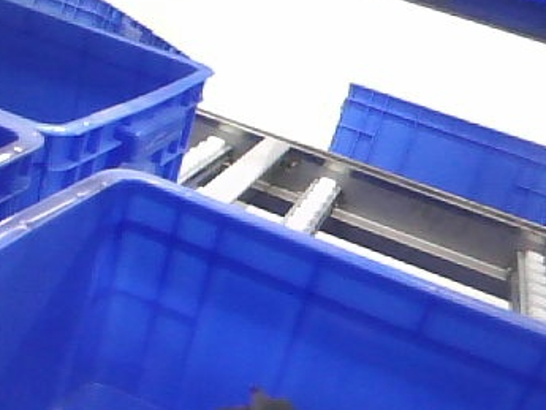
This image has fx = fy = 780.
> what depth is pixel <538, 374> at
17.8 inches
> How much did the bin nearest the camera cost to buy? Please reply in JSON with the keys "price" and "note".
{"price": null, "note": "The photo can't show what the bin cost."}
> Please report the distance between the lens and pixel <53, 402>.
19.4 inches
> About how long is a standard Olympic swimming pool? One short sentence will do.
An Olympic swimming pool is 50 metres long.
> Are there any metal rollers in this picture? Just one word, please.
Yes
> Find the depth of the roller track at <417, 220>.
45.1 inches
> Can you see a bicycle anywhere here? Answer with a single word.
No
> How far off is the box at <212, 306> from whoever took this picture?
19.5 inches
